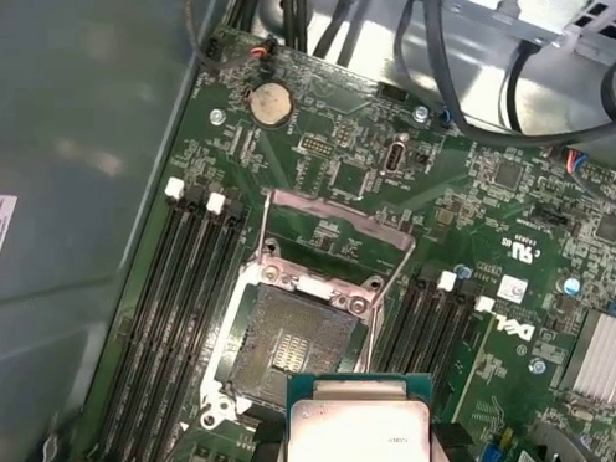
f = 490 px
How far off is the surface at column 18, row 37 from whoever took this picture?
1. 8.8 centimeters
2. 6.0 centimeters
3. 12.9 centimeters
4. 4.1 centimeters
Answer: 3
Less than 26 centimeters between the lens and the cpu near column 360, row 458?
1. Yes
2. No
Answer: 1
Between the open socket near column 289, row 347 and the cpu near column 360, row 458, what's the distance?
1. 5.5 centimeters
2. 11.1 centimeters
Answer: 2
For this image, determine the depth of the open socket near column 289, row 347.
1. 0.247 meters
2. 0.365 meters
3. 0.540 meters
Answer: 1
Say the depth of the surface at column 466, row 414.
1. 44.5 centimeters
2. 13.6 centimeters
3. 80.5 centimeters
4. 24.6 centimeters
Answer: 4
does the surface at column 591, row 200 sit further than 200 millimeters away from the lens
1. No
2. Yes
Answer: 2
